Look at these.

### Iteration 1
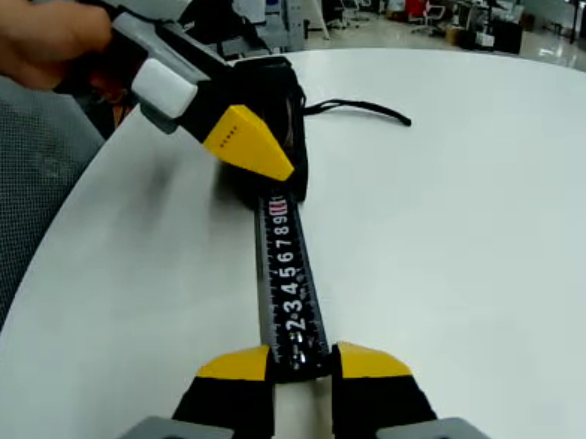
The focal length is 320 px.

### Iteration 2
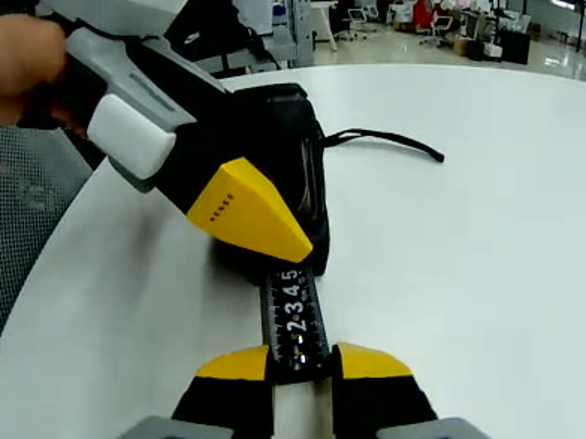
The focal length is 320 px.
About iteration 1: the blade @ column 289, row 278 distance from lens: 15.0 centimeters.
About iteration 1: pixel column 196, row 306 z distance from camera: 15.6 centimeters.
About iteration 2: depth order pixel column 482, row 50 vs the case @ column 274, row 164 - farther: Pixel column 482, row 50.
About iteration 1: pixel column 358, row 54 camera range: 49.0 centimeters.
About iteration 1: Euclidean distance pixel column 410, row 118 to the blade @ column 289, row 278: 22.8 centimeters.
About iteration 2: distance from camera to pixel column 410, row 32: 432.6 centimeters.
